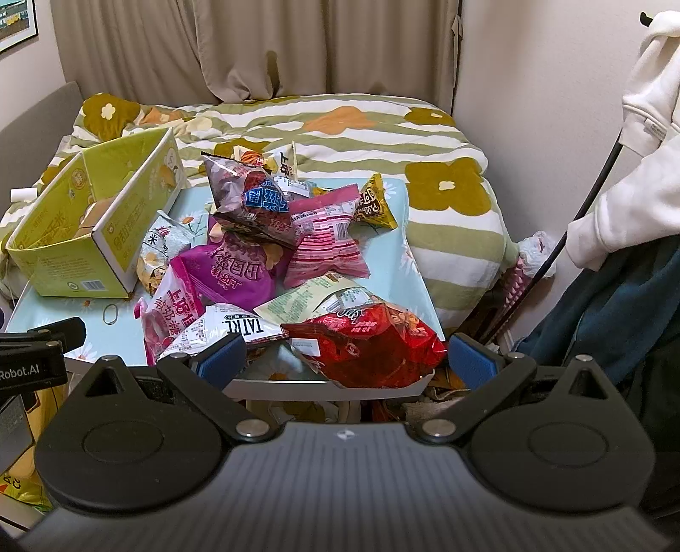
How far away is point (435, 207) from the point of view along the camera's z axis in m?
0.78

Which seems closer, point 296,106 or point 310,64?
point 296,106

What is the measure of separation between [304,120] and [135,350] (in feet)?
3.45

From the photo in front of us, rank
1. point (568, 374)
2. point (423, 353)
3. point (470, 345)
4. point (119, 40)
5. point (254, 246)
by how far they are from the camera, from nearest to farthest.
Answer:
1. point (568, 374)
2. point (470, 345)
3. point (423, 353)
4. point (254, 246)
5. point (119, 40)

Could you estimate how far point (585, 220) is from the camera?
257 mm

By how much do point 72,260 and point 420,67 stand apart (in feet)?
5.20

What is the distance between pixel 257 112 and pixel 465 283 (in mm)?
1054

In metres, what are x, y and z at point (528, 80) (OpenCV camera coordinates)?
(0.591, -0.582, 0.757)

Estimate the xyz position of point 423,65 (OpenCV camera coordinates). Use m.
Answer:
(0.395, -0.982, 1.312)

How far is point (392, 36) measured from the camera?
120.0 centimetres

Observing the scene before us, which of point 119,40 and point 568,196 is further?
point 119,40

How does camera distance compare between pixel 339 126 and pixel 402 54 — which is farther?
pixel 402 54

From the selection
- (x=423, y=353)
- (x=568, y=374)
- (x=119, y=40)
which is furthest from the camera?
(x=119, y=40)

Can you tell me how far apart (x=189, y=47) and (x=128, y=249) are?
1385 mm

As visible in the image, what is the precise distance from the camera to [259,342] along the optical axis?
252mm

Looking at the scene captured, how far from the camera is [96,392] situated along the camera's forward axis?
0.06 m

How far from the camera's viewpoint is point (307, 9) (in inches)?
43.00

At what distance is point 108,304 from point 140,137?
1.082ft

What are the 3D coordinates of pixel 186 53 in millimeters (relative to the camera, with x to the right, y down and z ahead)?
(-782, -1046, 1178)

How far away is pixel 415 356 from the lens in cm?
24.6

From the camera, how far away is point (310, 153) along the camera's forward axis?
95.9 cm

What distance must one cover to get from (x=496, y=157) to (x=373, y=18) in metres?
0.85

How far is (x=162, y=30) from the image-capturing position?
104.7 cm
